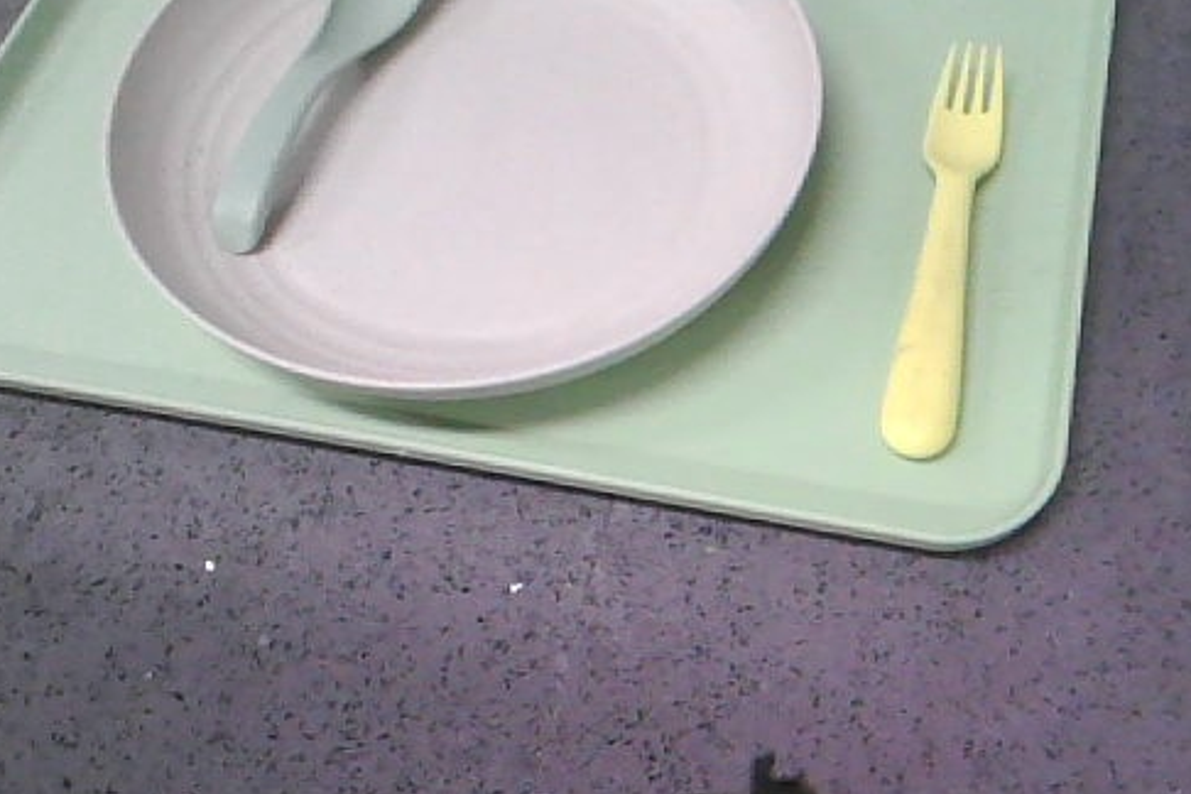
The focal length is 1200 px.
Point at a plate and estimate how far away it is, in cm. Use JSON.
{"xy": [547, 177], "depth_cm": 40.3}
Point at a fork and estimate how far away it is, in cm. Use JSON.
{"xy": [961, 148], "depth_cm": 40.0}
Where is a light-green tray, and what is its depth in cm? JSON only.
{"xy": [743, 417], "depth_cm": 36.2}
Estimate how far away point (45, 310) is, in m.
0.39
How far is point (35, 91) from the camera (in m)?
0.43
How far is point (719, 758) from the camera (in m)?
0.32
